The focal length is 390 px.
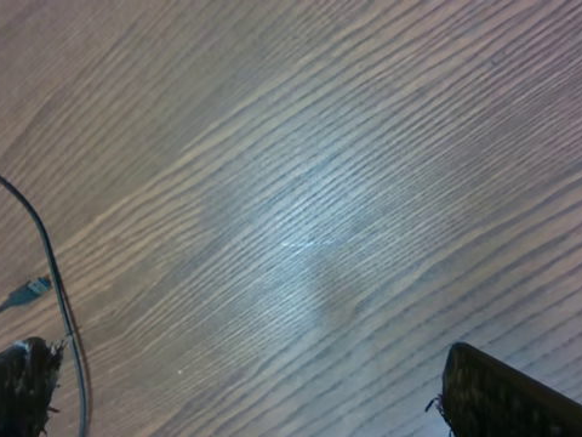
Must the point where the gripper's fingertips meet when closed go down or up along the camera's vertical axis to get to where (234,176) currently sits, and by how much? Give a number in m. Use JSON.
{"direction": "up", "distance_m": 0.066}

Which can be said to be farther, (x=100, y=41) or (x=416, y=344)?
(x=100, y=41)

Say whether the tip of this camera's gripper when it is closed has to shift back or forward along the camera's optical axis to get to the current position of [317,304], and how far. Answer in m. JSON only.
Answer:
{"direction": "forward", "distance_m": 0.181}

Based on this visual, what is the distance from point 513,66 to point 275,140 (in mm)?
158

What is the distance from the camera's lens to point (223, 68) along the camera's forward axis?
0.299 meters

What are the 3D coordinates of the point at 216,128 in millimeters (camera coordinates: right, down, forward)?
(-58, -69, 298)

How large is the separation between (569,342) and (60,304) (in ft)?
1.186

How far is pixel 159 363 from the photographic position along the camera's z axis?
29.7cm

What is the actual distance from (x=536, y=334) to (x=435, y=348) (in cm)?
5.7

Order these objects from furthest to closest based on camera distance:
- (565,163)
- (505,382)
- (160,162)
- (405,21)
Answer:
(160,162)
(405,21)
(565,163)
(505,382)

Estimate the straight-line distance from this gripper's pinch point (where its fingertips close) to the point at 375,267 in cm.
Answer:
18.6

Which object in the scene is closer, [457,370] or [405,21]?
[457,370]

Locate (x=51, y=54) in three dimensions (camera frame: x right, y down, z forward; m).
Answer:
(-0.217, -0.149, 0.335)

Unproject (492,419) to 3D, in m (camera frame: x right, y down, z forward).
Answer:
(0.040, 0.040, 0.081)

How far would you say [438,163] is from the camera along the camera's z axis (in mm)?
265

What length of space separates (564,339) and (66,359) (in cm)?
35.9

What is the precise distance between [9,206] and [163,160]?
16.2 centimetres

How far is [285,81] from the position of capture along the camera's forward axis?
0.289 meters

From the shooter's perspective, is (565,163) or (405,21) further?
(405,21)

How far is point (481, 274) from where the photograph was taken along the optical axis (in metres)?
0.256

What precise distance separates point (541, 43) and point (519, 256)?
133 millimetres

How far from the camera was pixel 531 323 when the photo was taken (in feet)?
0.818

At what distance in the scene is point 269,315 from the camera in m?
0.282

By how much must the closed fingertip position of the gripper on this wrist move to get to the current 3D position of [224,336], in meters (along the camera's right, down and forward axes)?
(-0.040, 0.053, 0.193)

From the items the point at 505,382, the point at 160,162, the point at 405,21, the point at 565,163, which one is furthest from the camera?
the point at 160,162

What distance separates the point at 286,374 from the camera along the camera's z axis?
0.909 feet

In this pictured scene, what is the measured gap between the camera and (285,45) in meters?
0.290
